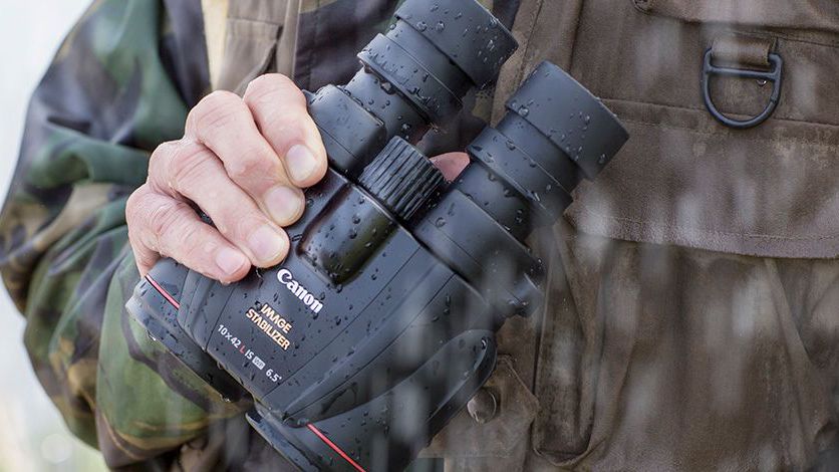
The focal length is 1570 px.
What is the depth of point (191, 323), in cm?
64.9
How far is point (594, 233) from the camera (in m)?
0.708
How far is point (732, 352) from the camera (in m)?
0.712
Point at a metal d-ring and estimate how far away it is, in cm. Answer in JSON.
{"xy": [743, 74], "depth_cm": 68.6}
